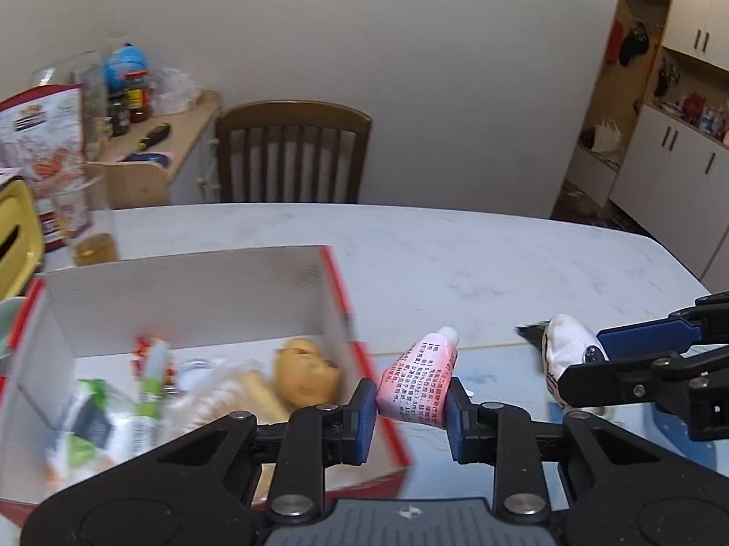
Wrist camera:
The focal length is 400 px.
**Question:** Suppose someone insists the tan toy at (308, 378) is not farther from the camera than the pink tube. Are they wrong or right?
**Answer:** wrong

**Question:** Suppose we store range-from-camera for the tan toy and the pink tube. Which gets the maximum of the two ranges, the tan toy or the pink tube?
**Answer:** the tan toy

